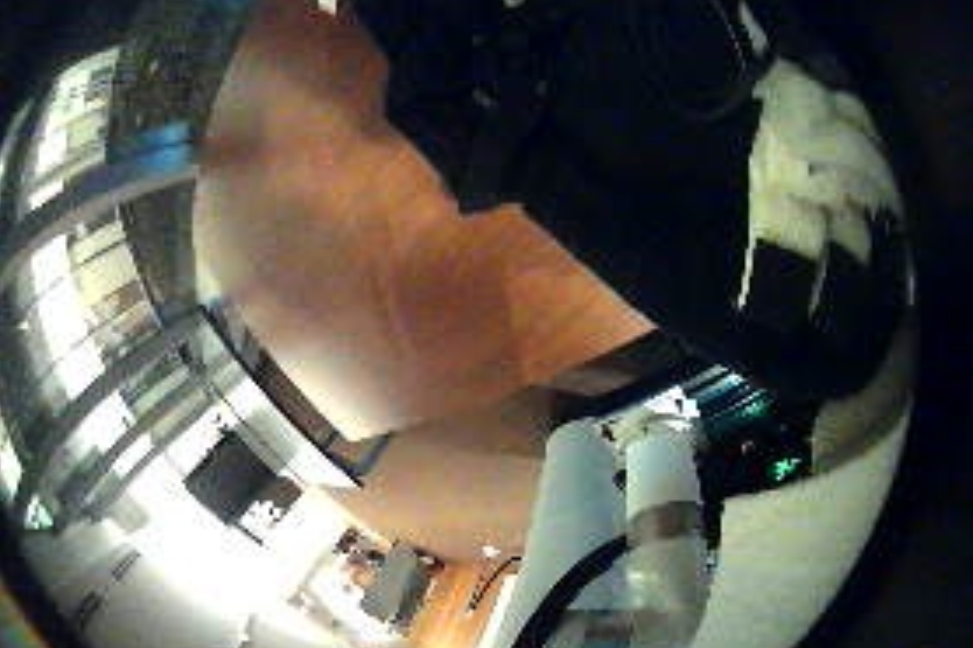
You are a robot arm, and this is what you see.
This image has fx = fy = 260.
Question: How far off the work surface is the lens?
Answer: 21.6 cm.

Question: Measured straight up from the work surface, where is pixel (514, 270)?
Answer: 0.0 cm.

